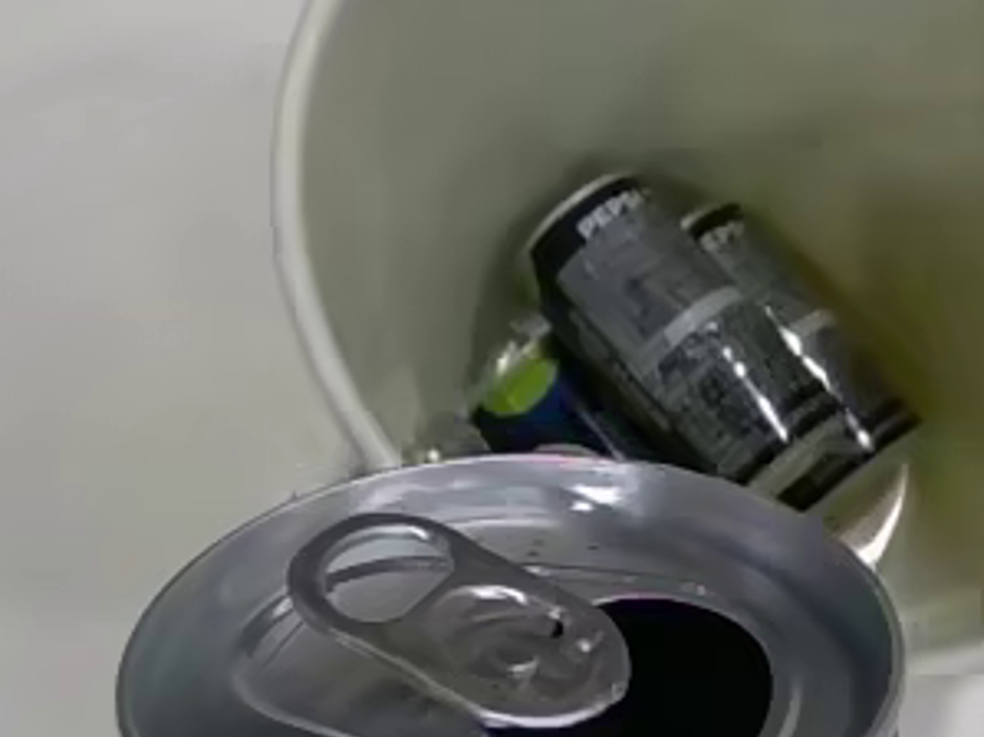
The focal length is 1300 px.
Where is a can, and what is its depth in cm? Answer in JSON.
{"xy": [617, 278], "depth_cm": 39.3}
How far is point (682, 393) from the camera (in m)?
0.38
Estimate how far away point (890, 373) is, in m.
0.45
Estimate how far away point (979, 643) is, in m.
0.23
